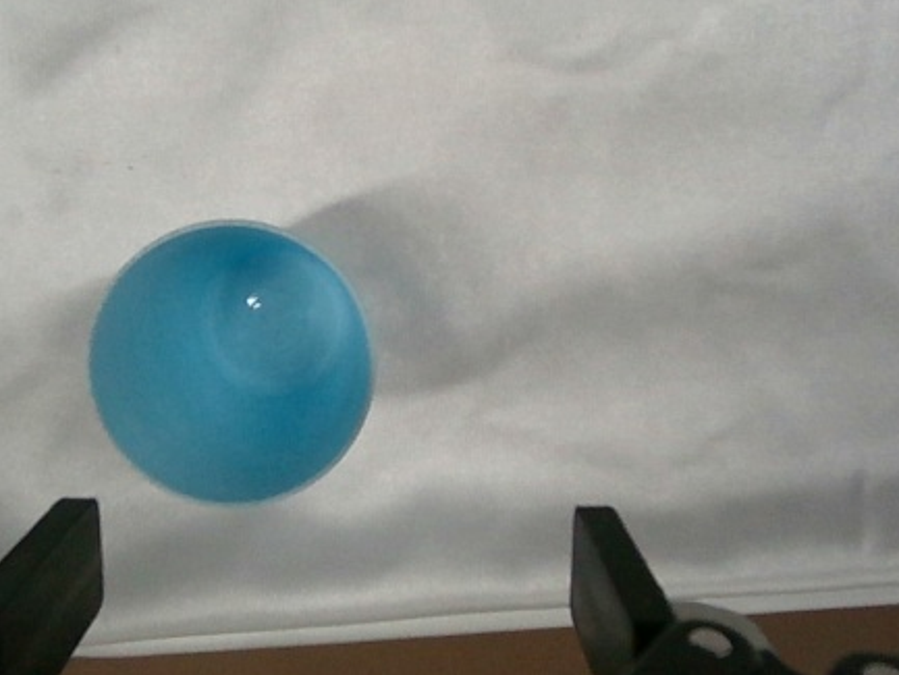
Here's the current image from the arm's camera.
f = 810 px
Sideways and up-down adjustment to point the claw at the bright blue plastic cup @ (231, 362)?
4.6 centimetres left / 0.6 centimetres up.
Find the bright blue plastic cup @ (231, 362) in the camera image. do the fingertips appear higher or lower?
Lower.
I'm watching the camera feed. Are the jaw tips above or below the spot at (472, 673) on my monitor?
Above.
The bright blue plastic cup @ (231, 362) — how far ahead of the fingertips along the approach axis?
12.7 centimetres.
